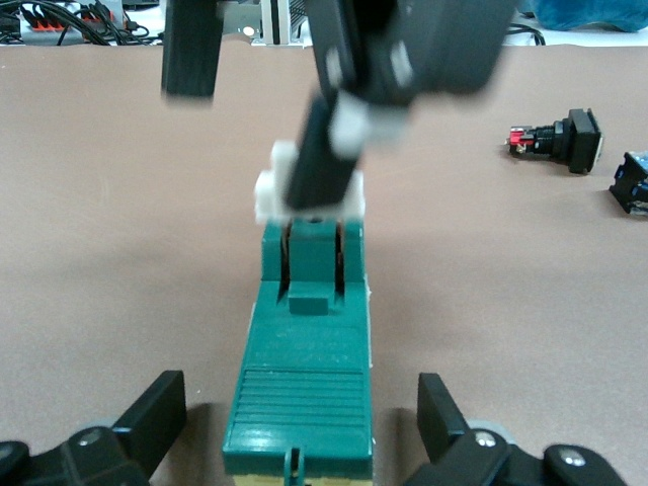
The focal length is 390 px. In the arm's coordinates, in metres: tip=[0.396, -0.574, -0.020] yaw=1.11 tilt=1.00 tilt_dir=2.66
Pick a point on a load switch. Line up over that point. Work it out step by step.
Load switch: at (304, 354)
Spot straight below the gripper: (302, 395)
Gap right in the image ≈ 0.003 m
Gap up in the image ≈ -0.011 m (as if seen from straight overhead; perspective puts the point's pixel above the landing spot)
Image right, in the arm's axes = (cos(yaw), sin(yaw)) = (cos(1.11), sin(1.11)) = (0.445, 0.896)
Image up, in the arm's axes = (-sin(yaw), cos(yaw)) = (-0.896, 0.445)
Move = gap right × image right + gap up × image up = 0.003 × (0.445, 0.896) + (-0.011) × (-0.896, 0.445) = (0.011, -0.002) m
Target = tip + move = (0.396, -0.574) + (0.011, -0.002) = (0.407, -0.576) m
Length of the move = √(0.011² + (-0.002)²) = 0.011 m
Lined up already (within 0.02 m)? 0.011 < 0.02, so yes
